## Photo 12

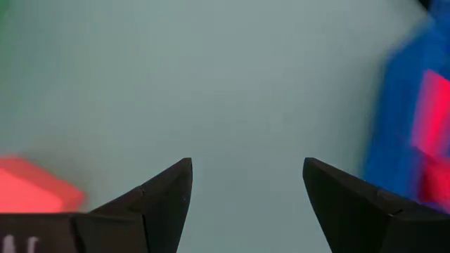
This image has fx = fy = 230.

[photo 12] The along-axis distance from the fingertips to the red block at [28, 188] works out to 0.024 m.
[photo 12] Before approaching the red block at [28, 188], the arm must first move 0.137 m left and 0.031 m down.
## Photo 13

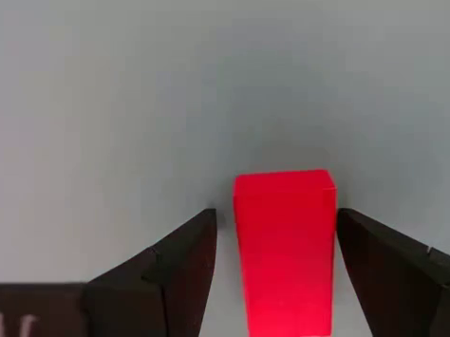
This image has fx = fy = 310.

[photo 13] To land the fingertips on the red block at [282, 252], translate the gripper 0.001 m right, 0.006 m down and 0.011 m back.
